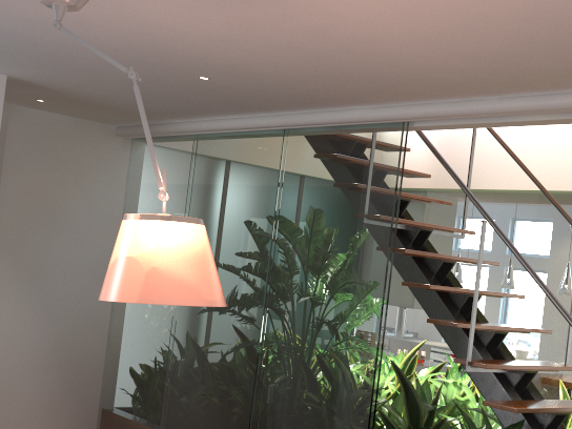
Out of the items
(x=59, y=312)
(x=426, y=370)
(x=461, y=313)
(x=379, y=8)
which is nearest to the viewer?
(x=379, y=8)

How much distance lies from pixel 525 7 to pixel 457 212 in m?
4.81

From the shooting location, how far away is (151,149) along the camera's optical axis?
2.66 meters

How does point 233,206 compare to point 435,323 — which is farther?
point 233,206

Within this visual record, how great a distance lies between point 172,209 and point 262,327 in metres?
1.29

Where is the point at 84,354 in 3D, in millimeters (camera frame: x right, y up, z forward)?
(-1386, -969, 6454)

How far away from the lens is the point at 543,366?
450 cm

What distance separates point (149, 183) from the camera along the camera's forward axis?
20.9ft

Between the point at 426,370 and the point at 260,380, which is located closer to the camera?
the point at 260,380

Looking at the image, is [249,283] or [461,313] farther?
[249,283]

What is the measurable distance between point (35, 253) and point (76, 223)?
0.35 metres

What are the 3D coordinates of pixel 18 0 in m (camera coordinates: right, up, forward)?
(-0.94, 0.75, 3.33)

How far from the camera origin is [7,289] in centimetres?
610

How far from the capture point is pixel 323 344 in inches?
187

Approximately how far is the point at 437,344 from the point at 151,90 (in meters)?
3.55

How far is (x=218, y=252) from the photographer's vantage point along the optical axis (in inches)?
219

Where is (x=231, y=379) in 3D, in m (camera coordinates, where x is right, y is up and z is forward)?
(-0.31, -0.94, 5.31)

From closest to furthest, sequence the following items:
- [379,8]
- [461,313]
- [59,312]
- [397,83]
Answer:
[379,8]
[397,83]
[461,313]
[59,312]

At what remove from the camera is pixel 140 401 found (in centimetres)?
612

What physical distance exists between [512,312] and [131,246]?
487 cm

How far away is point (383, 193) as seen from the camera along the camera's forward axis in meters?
4.54

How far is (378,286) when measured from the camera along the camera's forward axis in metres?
4.49

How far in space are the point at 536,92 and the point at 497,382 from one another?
1.49 m
